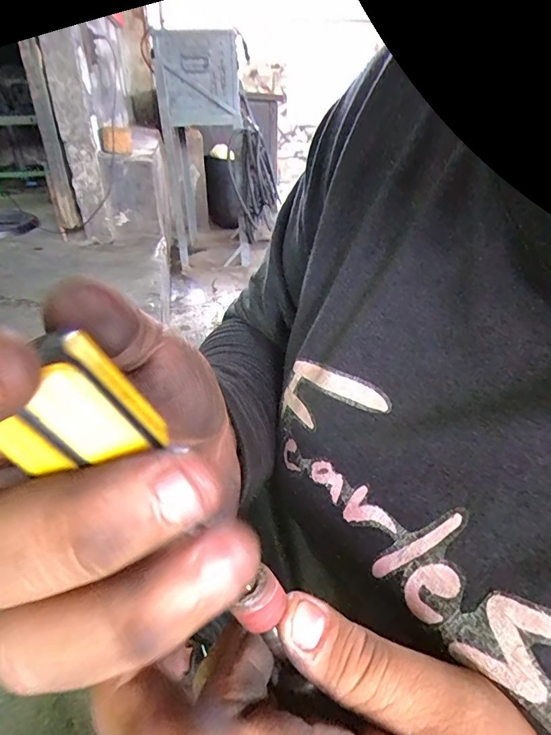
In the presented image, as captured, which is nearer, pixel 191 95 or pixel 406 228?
pixel 406 228

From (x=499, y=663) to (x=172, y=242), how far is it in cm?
218.8

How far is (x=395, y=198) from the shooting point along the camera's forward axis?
0.188 metres

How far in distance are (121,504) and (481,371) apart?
134mm

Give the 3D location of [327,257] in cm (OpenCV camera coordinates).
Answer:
(2.7, -5.7, 22.6)

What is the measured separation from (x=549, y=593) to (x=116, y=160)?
1.582 meters

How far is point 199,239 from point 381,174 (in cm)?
222.4

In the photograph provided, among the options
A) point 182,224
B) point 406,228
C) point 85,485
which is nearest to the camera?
point 85,485

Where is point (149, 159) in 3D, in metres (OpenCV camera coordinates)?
(-0.470, -0.774, 1.623)

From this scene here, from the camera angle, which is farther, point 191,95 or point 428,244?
point 191,95

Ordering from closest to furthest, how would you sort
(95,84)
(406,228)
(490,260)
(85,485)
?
1. (85,485)
2. (490,260)
3. (406,228)
4. (95,84)

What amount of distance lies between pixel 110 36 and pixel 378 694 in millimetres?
2281

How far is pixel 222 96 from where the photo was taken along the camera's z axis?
63.60 inches

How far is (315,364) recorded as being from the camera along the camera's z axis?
21.2 cm

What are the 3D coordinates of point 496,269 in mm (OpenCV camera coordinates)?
(80, -35, 157)

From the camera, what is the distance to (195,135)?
2099 mm

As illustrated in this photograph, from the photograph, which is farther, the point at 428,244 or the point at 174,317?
the point at 174,317

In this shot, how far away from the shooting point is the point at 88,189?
143.1 cm

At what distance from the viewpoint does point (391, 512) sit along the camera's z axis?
0.171 meters

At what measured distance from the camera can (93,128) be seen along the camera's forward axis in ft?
4.548

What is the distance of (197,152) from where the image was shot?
7.012 feet

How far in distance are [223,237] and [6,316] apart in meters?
1.369

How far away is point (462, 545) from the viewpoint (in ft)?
0.484
